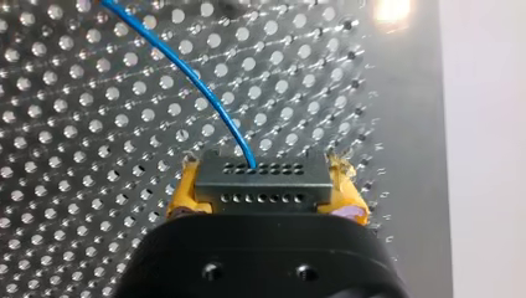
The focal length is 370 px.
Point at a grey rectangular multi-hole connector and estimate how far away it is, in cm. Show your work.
Location: (287, 186)
Opposite edges: (196, 182), (331, 182)
Span in pixels = 331 - 196 = 135 px
True span ~ 4.3 cm
Distance = focal length * true span / span in pixels = 370 * 4.3 / 135 = 11.8 cm
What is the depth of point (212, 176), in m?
0.12
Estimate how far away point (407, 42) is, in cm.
25.9
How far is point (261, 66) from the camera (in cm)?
26.5
